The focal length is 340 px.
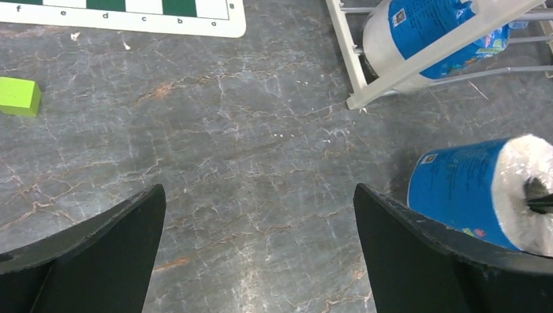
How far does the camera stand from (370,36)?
40.4 centimetres

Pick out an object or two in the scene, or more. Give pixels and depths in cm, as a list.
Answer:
- small green cube (17,95): 26.8 cm

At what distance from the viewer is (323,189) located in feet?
1.269

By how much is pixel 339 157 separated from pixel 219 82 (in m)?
0.163

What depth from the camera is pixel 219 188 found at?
341 millimetres

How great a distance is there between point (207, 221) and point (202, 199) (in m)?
0.021

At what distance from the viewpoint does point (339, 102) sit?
424 millimetres

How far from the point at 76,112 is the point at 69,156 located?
42 millimetres

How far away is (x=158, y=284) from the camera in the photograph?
0.299 metres

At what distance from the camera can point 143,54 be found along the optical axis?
0.342 meters

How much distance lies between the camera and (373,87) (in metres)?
0.382

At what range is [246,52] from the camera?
1.276ft

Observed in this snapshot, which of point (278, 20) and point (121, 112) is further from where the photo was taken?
point (278, 20)

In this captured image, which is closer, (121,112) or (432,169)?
(121,112)

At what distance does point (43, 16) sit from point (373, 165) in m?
0.384

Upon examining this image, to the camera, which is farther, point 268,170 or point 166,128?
point 268,170

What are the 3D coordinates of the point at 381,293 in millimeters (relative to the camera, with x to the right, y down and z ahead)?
(36, 47, 119)

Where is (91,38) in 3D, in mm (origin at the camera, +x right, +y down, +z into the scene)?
(-181, -116, 325)
